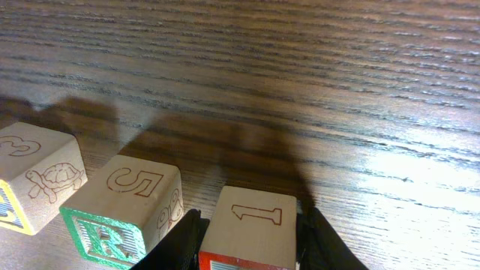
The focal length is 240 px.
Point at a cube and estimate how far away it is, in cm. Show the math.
Position in the image: (42, 169)
Opposite edges: (43, 128), (43, 226)
Span in pixels = 226 − 128 = 98 px
Physical span ≈ 4.1 cm
Depth = focal length × physical span / span in pixels = 240 × 4.1 / 98 = 10.0 cm
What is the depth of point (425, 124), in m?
0.072
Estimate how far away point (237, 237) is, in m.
0.077
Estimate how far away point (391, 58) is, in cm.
6.5
